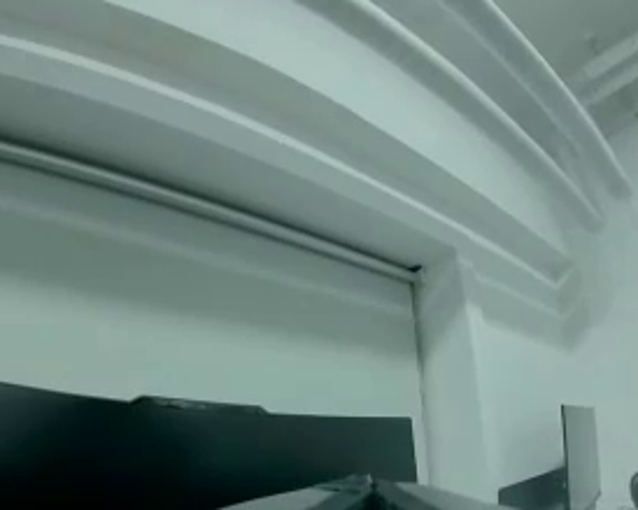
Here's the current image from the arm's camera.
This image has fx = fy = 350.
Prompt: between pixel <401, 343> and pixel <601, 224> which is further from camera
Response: pixel <601, 224>

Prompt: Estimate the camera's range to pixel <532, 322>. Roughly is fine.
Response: 1.4 m

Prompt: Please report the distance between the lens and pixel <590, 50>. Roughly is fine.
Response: 1.6 m

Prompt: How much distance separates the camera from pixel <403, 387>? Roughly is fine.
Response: 1.0 m

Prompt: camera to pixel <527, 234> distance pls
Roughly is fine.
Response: 1.4 m

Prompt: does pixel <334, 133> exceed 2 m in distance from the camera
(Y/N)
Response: N

